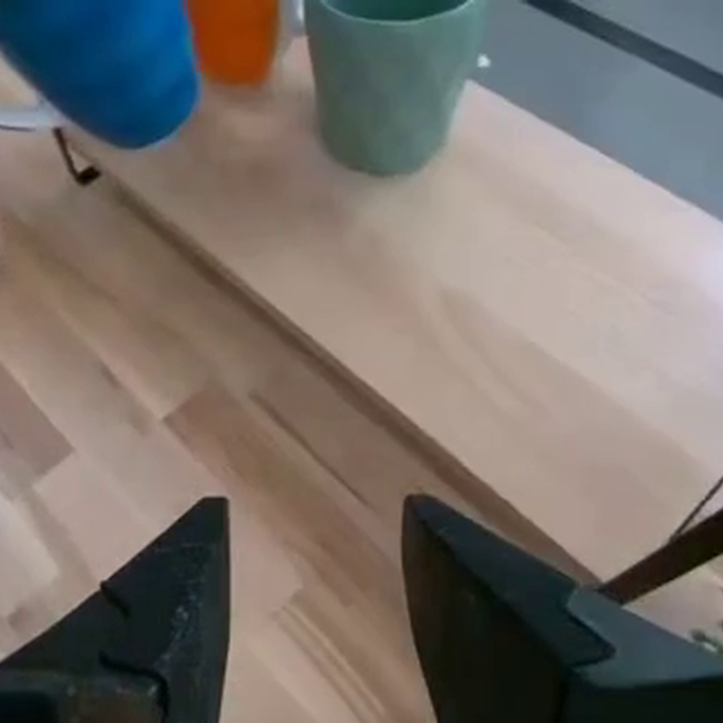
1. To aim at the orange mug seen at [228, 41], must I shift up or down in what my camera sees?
up
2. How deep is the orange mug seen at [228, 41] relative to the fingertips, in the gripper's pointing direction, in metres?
0.365
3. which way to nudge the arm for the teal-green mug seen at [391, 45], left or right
right
